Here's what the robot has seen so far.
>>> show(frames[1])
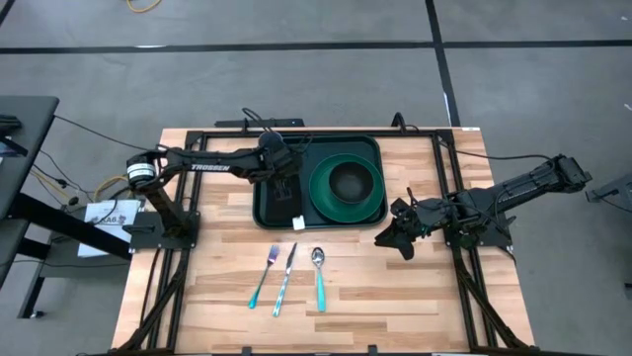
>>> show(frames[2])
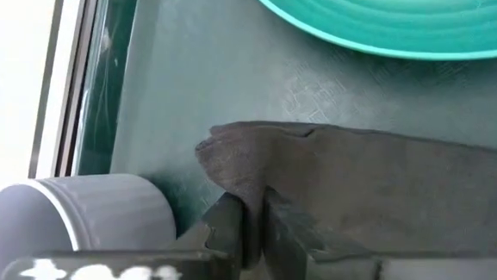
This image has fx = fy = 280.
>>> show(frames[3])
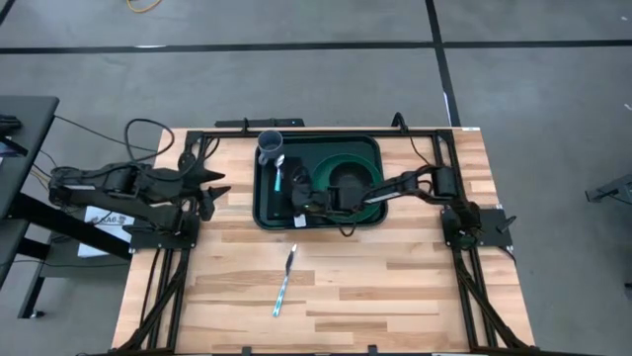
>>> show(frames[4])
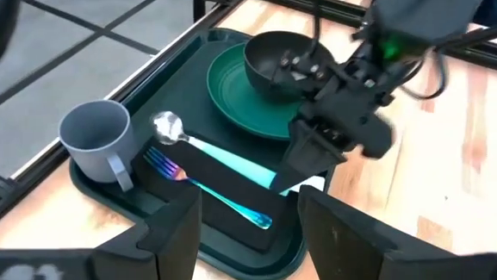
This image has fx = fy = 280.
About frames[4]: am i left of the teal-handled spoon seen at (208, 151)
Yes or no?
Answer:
no
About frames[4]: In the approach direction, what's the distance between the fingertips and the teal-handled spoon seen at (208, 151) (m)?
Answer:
Only counting the approach direction, the teal-handled spoon seen at (208, 151) is forward of the fingertip plane by 0.319 m.
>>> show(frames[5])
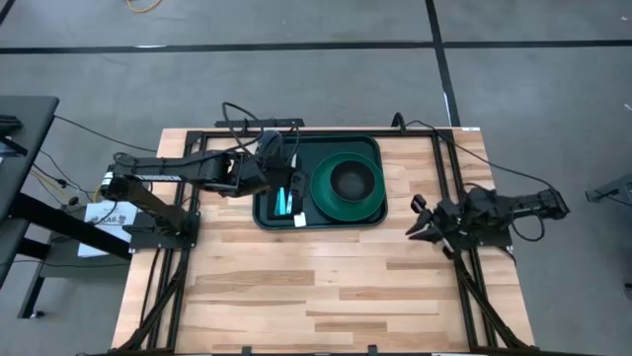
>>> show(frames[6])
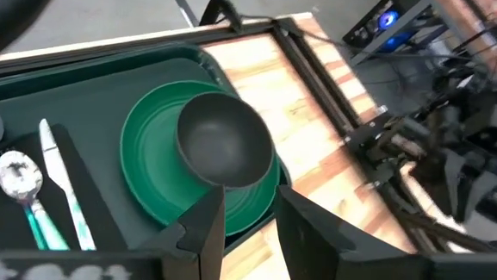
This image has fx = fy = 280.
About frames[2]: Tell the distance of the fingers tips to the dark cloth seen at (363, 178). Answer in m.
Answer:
The separation between the fingertips and the dark cloth seen at (363, 178) measures 0.080 m.
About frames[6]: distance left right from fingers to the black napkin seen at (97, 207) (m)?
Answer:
The lateral shift required before the jaws line up with the black napkin seen at (97, 207) is 0.186 m left.
